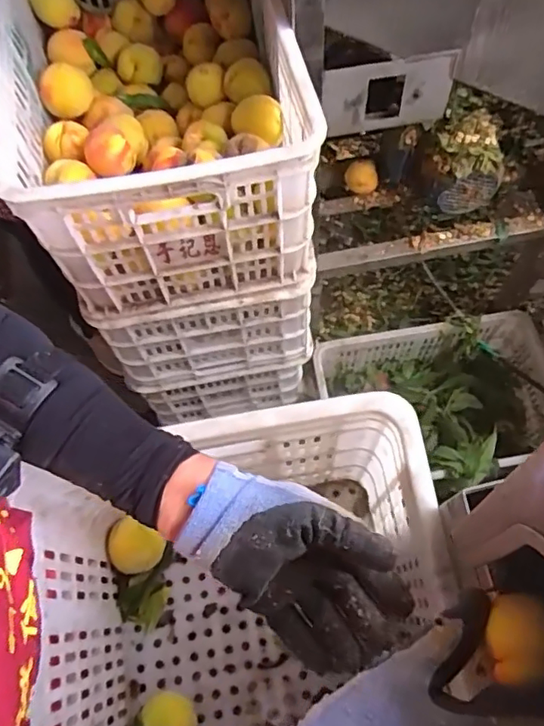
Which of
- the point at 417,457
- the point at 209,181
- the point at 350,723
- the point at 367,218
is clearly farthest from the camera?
the point at 367,218

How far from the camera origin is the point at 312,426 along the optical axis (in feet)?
1.685

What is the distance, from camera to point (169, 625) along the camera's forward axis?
68.5cm

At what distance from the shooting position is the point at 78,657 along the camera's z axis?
21.48 inches

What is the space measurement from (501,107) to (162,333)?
0.942 metres

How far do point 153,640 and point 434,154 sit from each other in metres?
0.969

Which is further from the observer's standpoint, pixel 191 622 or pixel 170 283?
pixel 170 283

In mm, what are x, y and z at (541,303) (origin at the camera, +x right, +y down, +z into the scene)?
(813, -178, 1665)

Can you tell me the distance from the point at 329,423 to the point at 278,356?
1.925 feet

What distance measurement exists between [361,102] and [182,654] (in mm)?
793

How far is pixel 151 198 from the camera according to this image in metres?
0.630

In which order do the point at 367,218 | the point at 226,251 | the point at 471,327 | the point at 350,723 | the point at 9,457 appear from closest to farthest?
the point at 350,723 → the point at 9,457 → the point at 226,251 → the point at 471,327 → the point at 367,218

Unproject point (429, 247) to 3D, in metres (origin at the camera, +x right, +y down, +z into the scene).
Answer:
(0.340, -0.246, 1.210)

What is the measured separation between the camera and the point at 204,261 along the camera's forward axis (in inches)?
30.69

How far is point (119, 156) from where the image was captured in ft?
2.394

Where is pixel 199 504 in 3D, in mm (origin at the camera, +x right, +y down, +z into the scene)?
(-46, 92, 371)

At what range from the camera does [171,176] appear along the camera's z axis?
1.994 ft

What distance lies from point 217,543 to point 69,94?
0.679m

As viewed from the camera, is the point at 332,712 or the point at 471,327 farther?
the point at 471,327

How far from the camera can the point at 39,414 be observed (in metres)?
0.385

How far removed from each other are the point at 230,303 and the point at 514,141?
85.5 centimetres

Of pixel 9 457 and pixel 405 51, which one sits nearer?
pixel 9 457

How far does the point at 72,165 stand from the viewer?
0.738m
